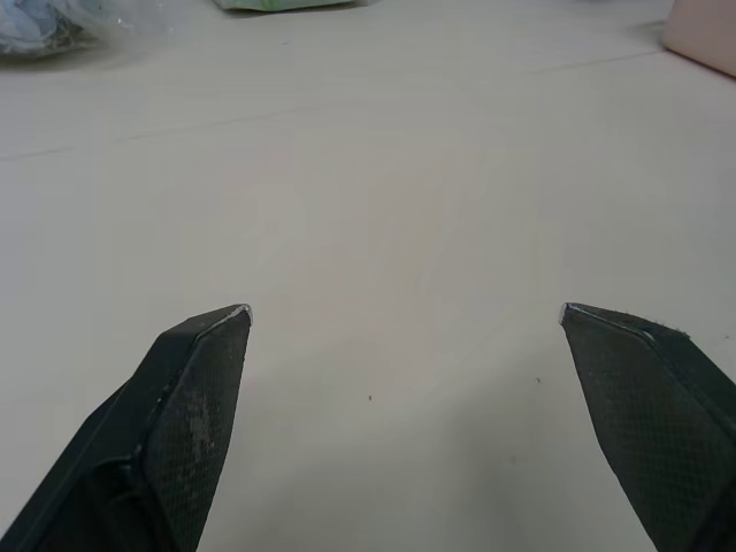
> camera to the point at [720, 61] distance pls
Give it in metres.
0.357 m
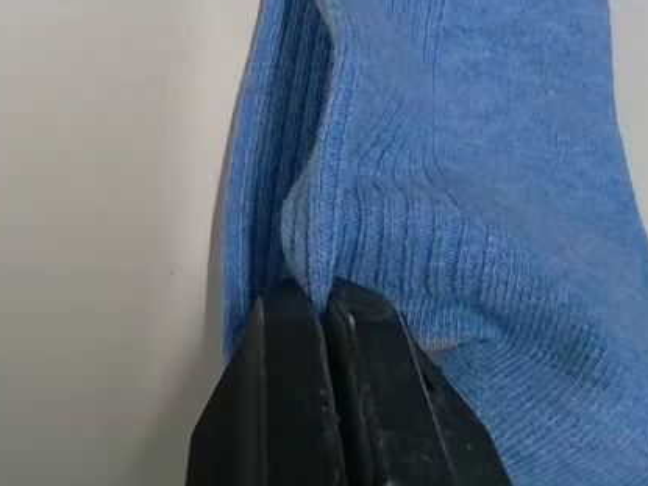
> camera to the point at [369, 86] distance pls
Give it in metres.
0.109 m
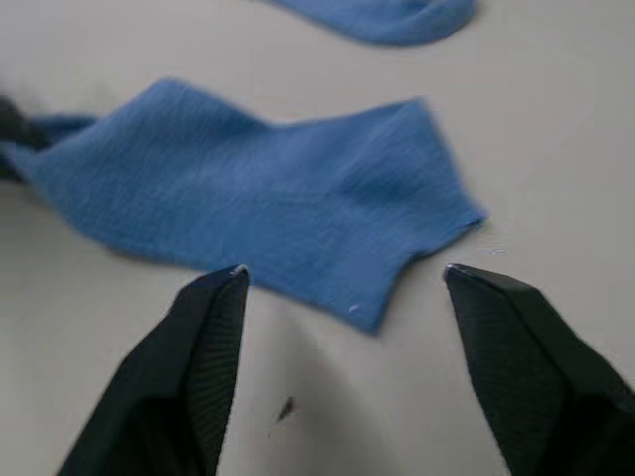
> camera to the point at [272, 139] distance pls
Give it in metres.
0.169 m
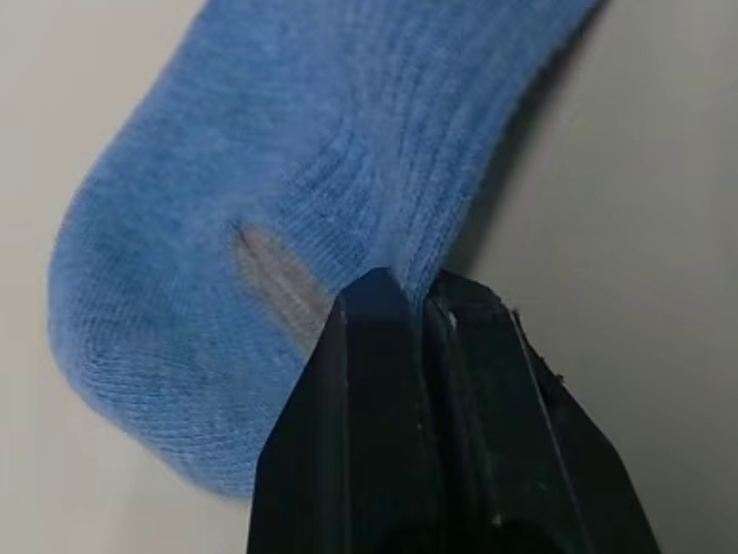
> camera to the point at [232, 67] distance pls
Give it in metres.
0.124 m
